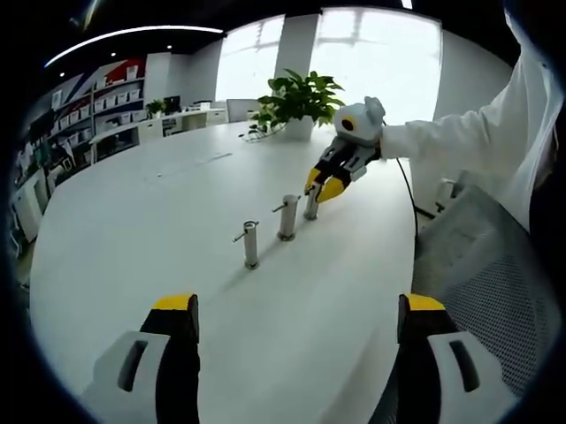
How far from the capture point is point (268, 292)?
0.643 feet

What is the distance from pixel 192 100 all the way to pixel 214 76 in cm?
110.0

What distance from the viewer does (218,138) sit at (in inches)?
29.71

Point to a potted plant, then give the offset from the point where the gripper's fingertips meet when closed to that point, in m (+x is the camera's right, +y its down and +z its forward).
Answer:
(297, 98), offset (0.009, -0.593, 0.611)

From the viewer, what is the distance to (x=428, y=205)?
1959 mm

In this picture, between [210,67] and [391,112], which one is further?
[210,67]

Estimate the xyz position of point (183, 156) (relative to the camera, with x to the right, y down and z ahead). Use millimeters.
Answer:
(-371, -199, 523)

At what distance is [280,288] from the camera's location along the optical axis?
0.20 metres

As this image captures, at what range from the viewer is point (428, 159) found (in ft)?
0.90

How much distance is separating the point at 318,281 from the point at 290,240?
0.255ft

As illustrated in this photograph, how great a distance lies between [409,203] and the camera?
1.459ft

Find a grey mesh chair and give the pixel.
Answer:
[482, 264]

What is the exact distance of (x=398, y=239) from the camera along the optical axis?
30.7 centimetres

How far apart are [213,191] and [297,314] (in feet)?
0.97

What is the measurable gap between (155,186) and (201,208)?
17.6 centimetres

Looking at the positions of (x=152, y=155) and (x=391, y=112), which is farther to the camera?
(x=391, y=112)

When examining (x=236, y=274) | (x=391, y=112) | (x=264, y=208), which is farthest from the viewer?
(x=391, y=112)

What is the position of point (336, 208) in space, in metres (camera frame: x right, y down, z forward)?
(0.083, -0.017, 0.366)

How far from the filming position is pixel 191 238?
24.5cm
